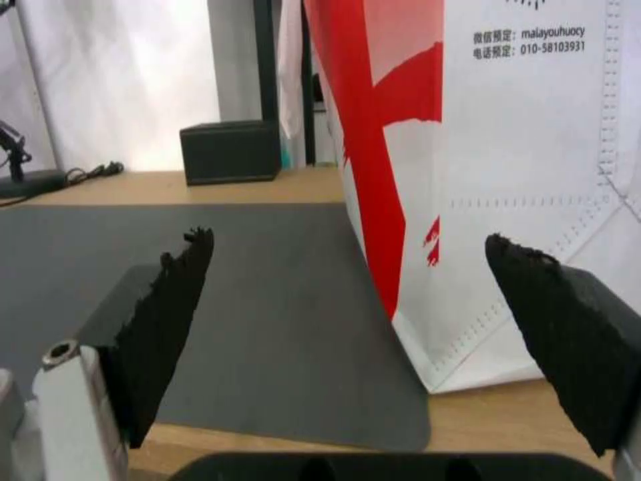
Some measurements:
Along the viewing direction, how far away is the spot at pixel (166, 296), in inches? 3.6
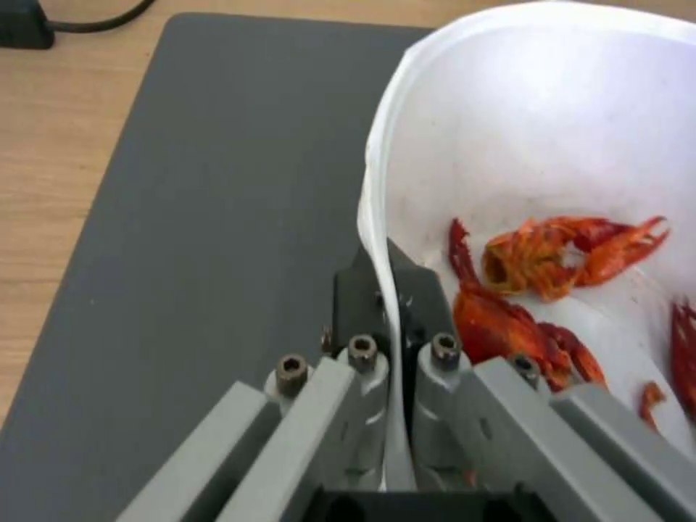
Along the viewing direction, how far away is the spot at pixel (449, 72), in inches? 6.5
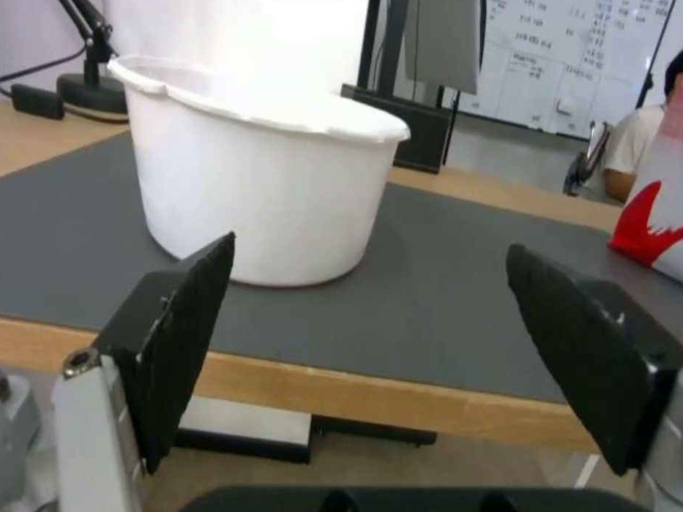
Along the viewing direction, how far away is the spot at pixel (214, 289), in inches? 4.5
